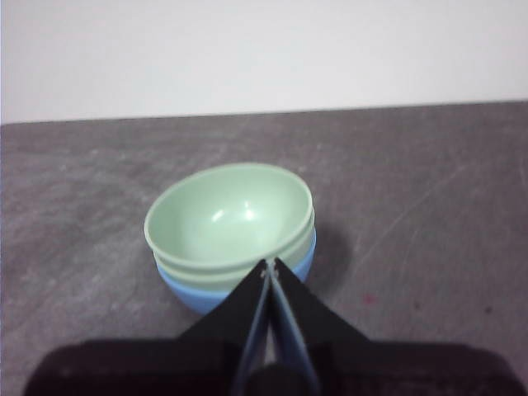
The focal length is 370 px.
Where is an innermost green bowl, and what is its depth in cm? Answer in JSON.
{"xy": [229, 214], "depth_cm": 38.6}
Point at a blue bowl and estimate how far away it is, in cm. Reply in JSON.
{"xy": [202, 301], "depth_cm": 26.9}
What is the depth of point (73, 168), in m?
0.642
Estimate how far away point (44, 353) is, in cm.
30.4
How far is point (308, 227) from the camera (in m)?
0.285
